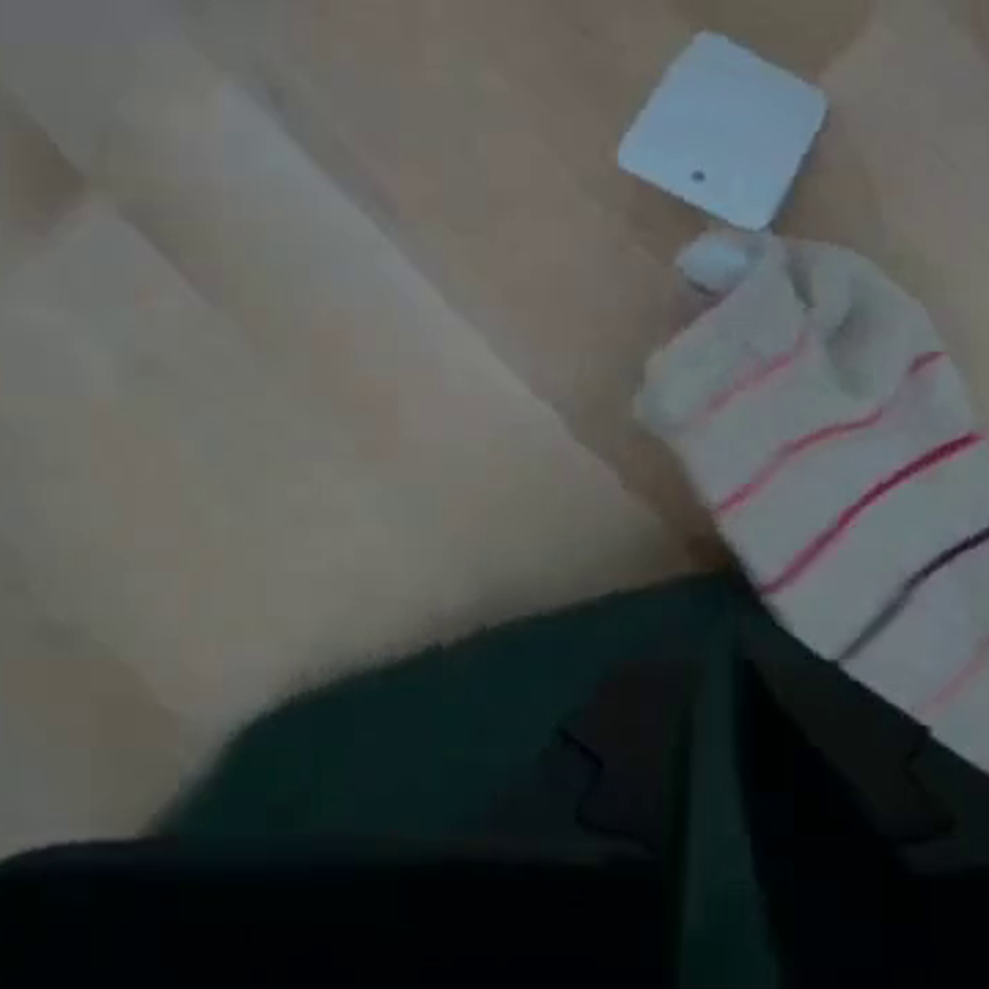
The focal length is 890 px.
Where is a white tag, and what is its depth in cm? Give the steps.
Pixel: (721, 130)
Edges: (654, 91), (798, 171)
Size in pixels = √((798 − 654)² + (171 − 91)²) = 165 px
Actual size ≈ 3.6 cm
Depth = focal length × actual size / size in pixels = 890 × 3.6 / 165 = 19.4 cm
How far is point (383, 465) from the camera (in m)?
0.227
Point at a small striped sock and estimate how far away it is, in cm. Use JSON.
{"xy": [894, 523], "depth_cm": 19.9}
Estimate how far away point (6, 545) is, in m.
0.235
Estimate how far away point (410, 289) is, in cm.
22.1
